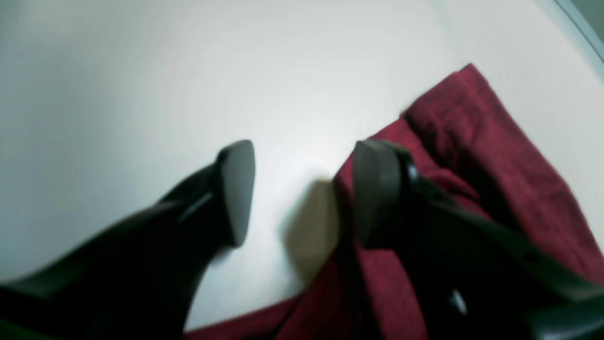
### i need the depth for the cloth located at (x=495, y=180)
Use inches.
Approximately 5.9 inches.

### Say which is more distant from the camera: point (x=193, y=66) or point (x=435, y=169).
Point (x=435, y=169), it's more distant.

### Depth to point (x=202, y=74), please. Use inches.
I'd say 5.2 inches.

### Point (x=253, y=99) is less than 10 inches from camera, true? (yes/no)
Yes

